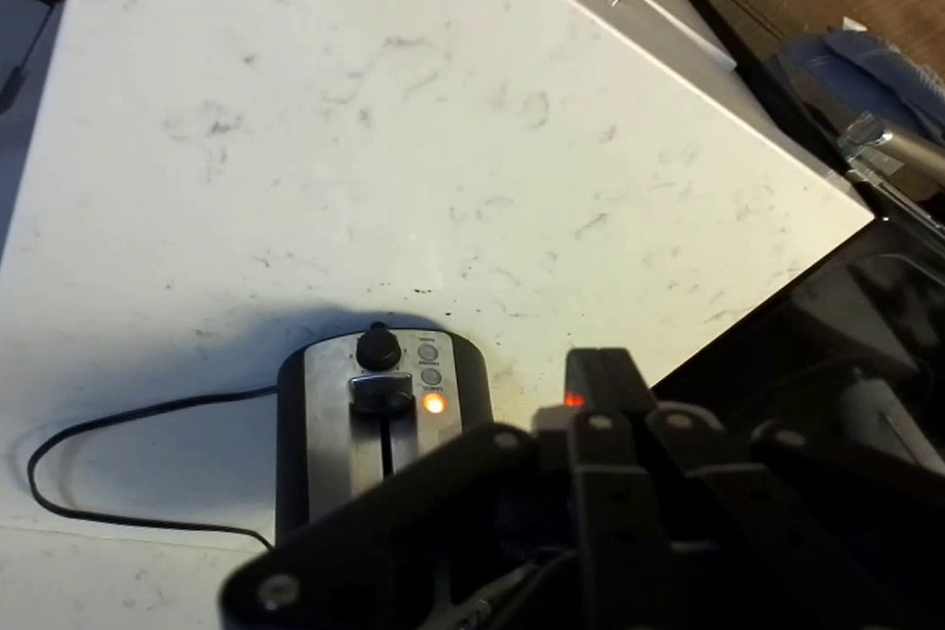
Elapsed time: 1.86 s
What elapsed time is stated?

The stated elapsed time is 1.86 s.

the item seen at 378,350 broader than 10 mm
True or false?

True.

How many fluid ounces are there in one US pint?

There are 16 US fluid ounces in one US pint.

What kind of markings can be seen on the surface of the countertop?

Grey, marble-like veining

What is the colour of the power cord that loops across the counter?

The power cord is black.

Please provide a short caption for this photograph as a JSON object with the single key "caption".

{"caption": "A robotic gripper beside a toaster on a kitchen counter"}

